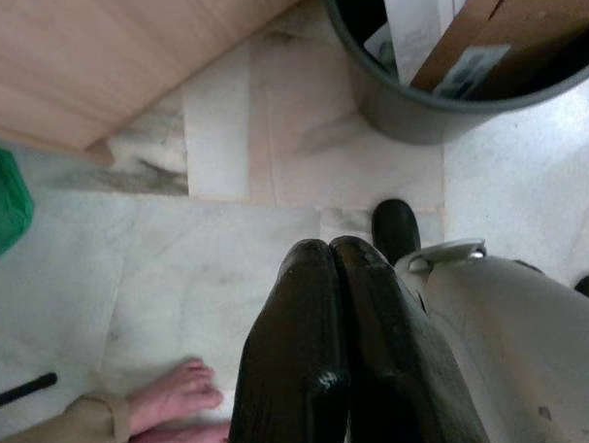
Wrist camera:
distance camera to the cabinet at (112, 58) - 48.2cm
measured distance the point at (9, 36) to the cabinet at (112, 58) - 11.5cm
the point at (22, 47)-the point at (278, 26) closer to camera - The point at (22, 47)
